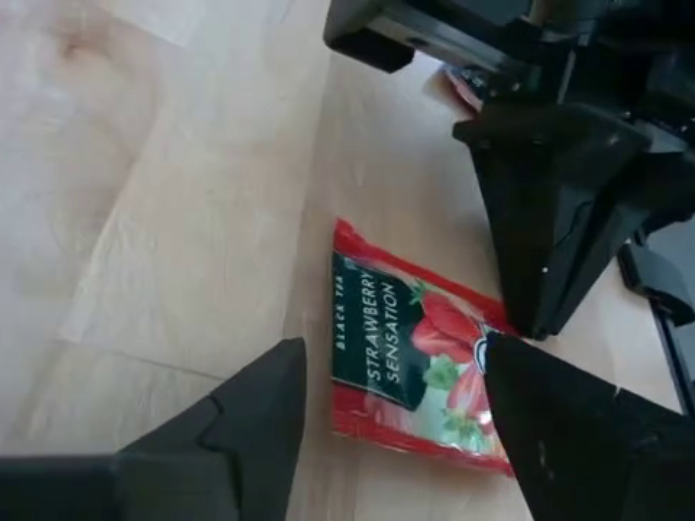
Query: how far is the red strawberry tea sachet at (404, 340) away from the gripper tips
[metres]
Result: Roughly 0.010 m.
